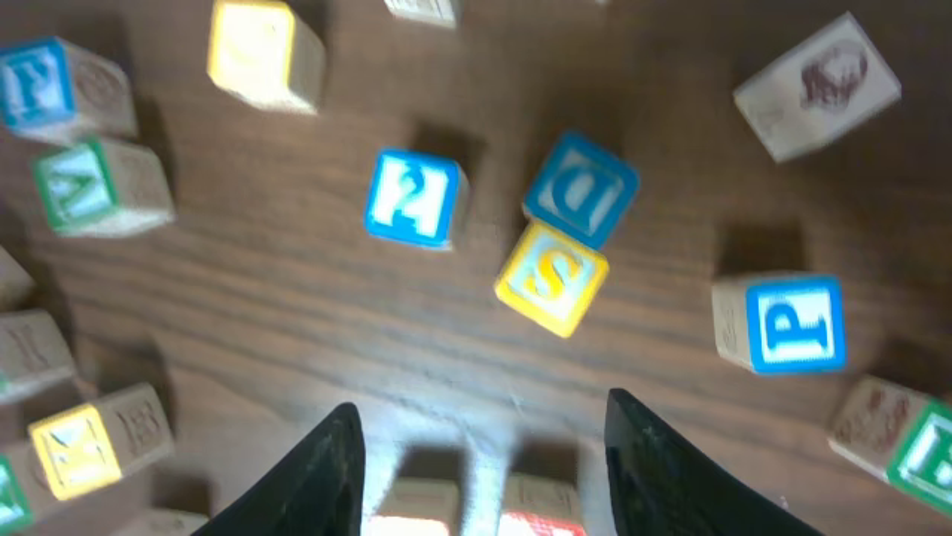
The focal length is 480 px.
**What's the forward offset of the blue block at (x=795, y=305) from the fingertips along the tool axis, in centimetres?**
7 cm

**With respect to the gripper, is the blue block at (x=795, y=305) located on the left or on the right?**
Right

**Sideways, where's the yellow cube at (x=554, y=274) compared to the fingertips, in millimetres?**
Right 28 mm

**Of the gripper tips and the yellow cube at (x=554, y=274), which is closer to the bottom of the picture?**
The gripper tips

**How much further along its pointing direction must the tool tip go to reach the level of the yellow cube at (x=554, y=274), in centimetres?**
8 cm

